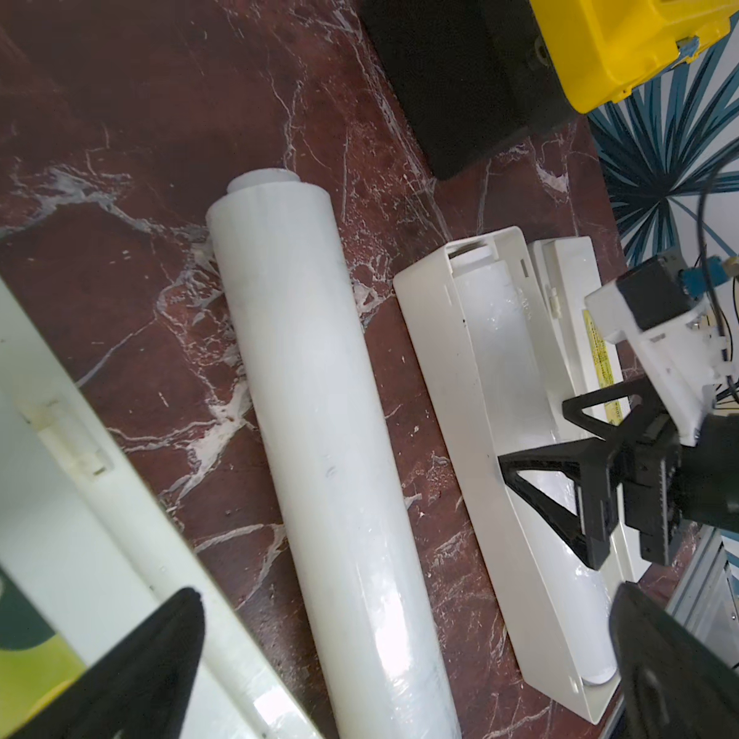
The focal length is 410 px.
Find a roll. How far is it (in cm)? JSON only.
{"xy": [273, 224], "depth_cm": 20.2}
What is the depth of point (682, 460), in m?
0.222
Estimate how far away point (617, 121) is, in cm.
58.5
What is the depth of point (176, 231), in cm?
23.3
